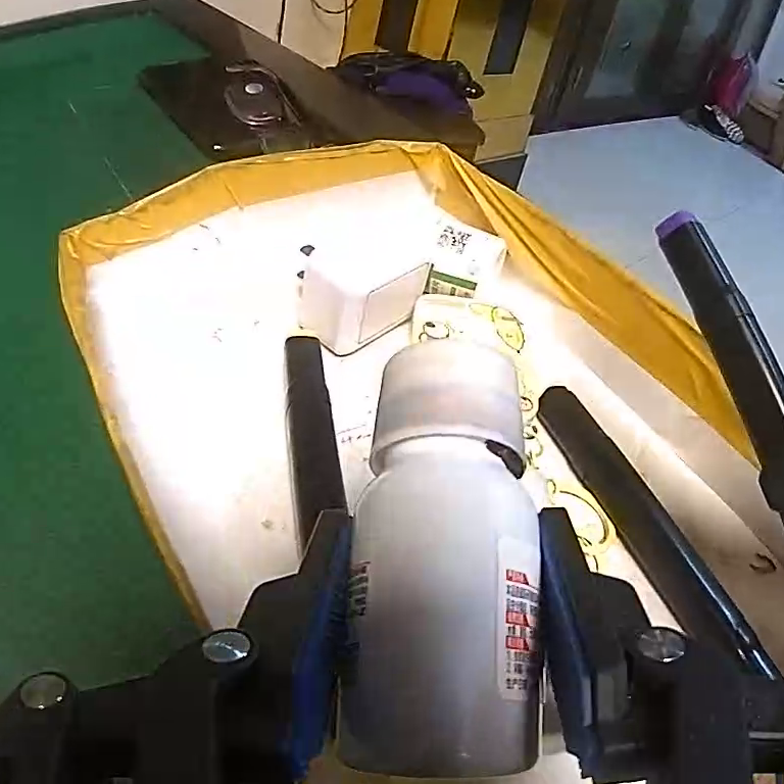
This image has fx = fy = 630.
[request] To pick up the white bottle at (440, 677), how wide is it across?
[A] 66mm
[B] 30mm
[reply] [B] 30mm
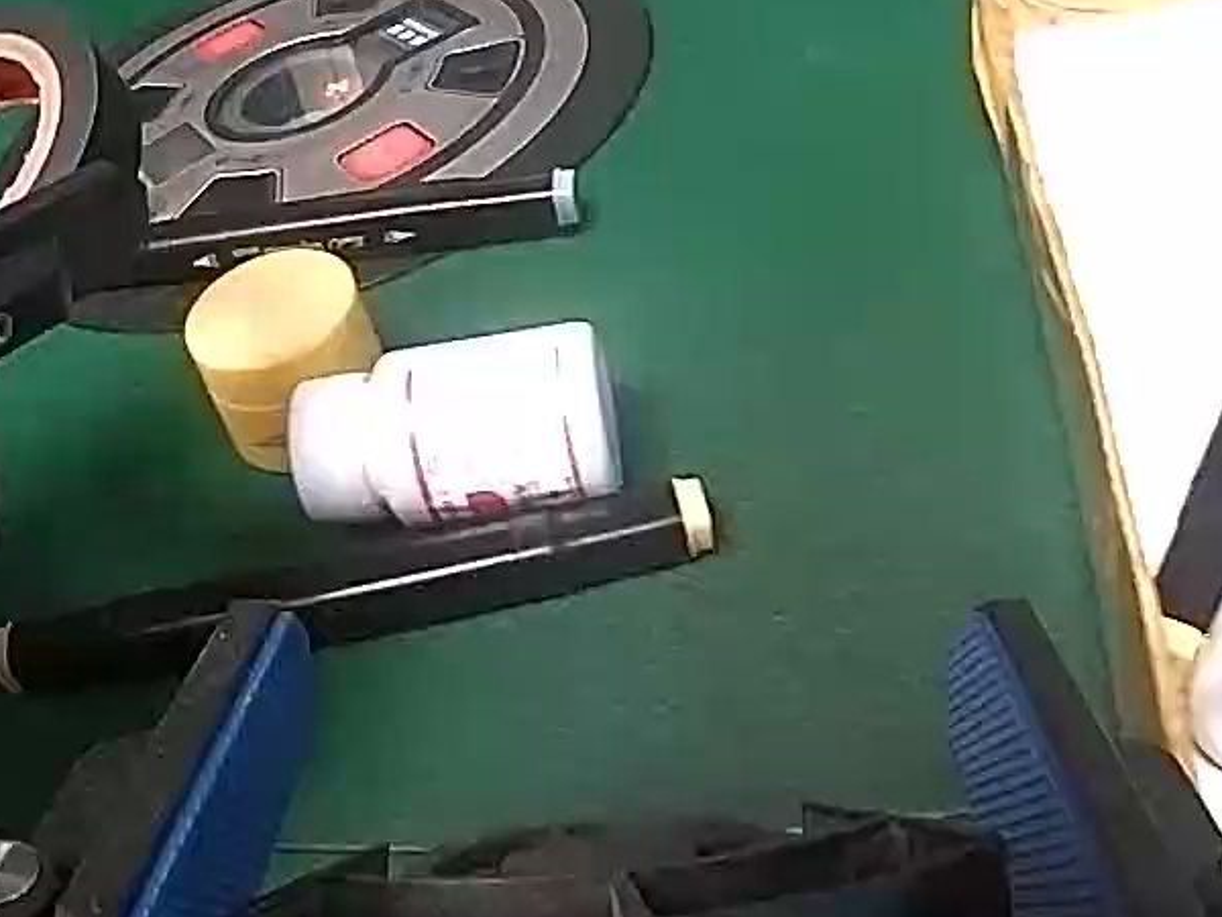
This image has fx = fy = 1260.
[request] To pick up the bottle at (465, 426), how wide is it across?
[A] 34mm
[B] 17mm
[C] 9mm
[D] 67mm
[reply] [A] 34mm
